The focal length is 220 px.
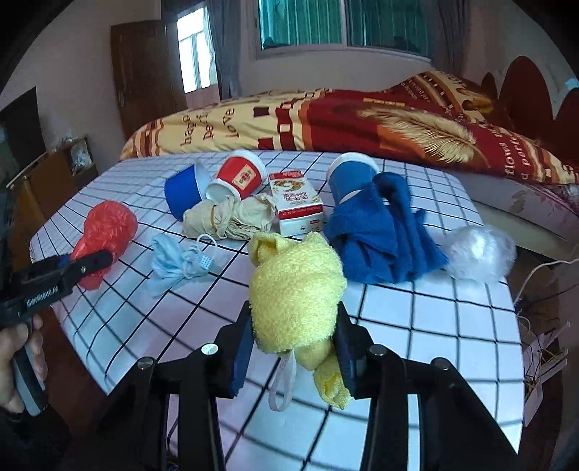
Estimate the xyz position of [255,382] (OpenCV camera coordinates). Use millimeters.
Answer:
(-25, 93, 135)

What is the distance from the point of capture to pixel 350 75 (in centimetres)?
137.6

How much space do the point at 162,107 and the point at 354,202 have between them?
2773 millimetres

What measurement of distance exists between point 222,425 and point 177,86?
3.060 meters

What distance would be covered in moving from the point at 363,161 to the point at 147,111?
2.623 meters

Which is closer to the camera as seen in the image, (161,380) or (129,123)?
(161,380)

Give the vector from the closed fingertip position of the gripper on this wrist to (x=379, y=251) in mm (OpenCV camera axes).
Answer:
(72, -35, 45)

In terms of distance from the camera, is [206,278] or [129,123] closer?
[206,278]

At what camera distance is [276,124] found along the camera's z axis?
0.489m

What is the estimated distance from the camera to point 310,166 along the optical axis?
40.5 centimetres

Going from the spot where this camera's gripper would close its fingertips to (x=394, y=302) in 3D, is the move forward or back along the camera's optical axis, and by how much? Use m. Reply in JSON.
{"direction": "forward", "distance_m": 0.044}

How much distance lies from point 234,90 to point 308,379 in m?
2.265

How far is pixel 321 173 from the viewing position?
377mm

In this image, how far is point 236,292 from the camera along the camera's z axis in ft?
0.652

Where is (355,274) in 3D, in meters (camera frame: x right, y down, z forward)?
(0.054, 0.020, 0.180)

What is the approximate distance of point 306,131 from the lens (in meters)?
0.473

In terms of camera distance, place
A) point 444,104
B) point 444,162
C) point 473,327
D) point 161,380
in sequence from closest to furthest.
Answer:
1. point 161,380
2. point 473,327
3. point 444,162
4. point 444,104

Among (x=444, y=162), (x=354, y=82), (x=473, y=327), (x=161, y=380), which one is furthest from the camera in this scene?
(x=354, y=82)

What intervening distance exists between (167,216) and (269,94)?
1427 millimetres

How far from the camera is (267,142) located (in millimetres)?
515

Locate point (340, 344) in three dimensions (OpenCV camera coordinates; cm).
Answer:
(2.0, 3.9, 8.4)

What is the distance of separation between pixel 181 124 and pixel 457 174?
831mm

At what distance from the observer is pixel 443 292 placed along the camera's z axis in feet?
0.563

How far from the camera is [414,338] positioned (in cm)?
14.5

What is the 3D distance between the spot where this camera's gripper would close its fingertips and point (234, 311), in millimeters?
76

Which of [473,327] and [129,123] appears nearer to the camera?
[473,327]

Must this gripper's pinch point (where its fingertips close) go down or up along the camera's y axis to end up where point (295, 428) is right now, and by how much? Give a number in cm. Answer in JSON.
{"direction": "down", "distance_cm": 7.7}
